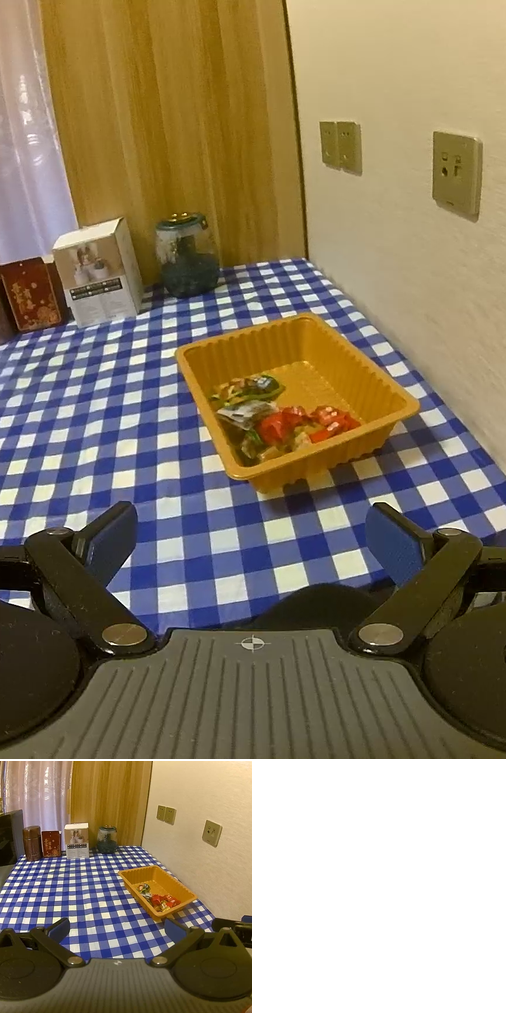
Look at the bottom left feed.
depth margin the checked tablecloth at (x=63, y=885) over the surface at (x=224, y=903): 106 millimeters
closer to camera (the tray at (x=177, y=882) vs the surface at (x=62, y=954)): the surface at (x=62, y=954)
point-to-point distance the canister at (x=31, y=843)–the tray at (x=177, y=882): 757 millimeters
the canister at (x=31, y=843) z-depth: 643 millimeters
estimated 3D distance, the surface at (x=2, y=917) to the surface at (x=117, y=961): 523 millimeters
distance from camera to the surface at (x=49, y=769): 989 millimeters
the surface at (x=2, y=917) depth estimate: 358 millimeters
